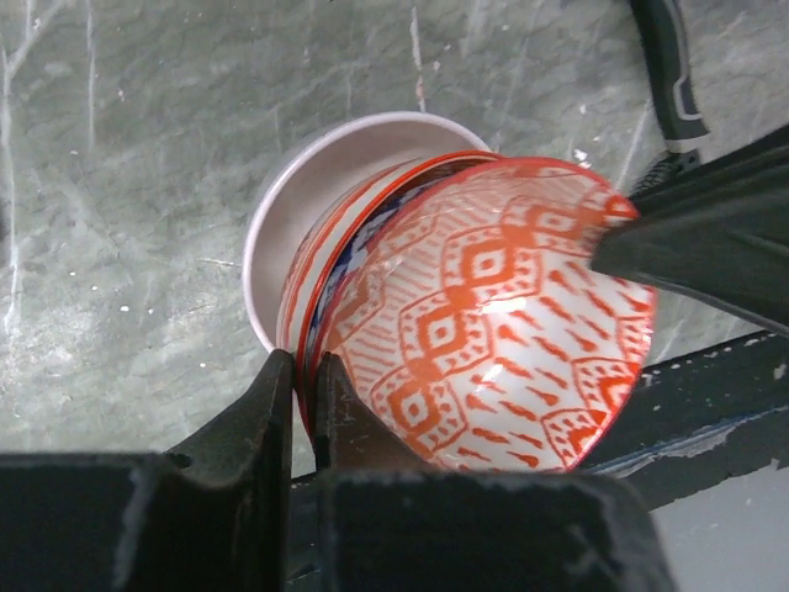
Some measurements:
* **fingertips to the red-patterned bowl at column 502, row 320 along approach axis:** 2.9cm
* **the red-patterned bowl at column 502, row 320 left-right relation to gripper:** right
